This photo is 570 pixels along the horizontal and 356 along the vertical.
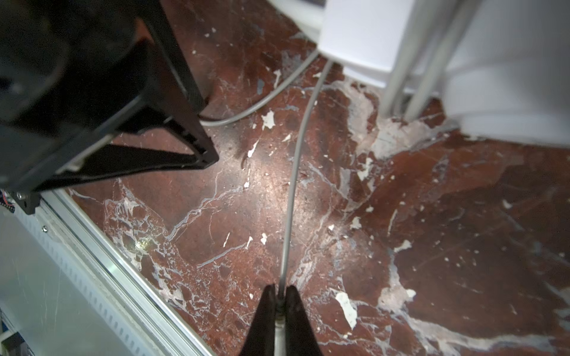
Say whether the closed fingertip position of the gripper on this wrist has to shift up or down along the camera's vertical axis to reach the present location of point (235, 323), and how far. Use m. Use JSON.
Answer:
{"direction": "down", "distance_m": 0.075}

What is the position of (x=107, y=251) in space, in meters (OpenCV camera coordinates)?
(-0.208, 0.082, 0.245)

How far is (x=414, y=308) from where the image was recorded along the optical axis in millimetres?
124

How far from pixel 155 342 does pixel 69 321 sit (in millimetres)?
221

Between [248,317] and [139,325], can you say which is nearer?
[248,317]

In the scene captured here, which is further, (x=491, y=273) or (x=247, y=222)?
(x=247, y=222)

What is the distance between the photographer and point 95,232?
24.4 centimetres

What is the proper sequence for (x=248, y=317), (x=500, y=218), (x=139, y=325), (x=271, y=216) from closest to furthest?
1. (x=500, y=218)
2. (x=271, y=216)
3. (x=248, y=317)
4. (x=139, y=325)

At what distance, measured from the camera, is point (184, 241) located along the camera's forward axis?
0.188m

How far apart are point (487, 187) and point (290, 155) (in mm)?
102

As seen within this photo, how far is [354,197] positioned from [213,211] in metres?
0.110

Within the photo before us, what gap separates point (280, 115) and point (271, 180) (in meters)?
0.041

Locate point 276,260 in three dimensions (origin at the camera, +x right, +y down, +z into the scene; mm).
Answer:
(-1, 58, 154)

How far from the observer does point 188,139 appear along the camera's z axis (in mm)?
93

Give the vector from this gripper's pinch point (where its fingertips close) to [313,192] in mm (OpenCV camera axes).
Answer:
(24, -43, 37)

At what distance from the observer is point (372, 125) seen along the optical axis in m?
0.110

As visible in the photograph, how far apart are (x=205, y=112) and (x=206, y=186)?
0.054 m

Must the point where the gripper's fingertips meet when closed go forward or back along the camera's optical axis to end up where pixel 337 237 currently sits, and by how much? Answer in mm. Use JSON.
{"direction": "forward", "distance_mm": 38}

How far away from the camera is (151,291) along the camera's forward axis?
22.8 cm

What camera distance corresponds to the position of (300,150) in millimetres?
125

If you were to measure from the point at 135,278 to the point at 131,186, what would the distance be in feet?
0.355

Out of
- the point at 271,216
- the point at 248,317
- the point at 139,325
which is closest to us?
the point at 271,216

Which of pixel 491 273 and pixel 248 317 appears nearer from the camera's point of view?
pixel 491 273

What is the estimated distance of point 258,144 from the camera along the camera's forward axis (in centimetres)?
13.8

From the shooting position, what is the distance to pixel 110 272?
0.253 metres

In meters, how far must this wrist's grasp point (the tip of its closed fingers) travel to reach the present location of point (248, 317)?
0.110

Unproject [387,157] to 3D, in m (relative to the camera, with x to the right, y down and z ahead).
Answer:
(0.061, -0.011, 0.111)
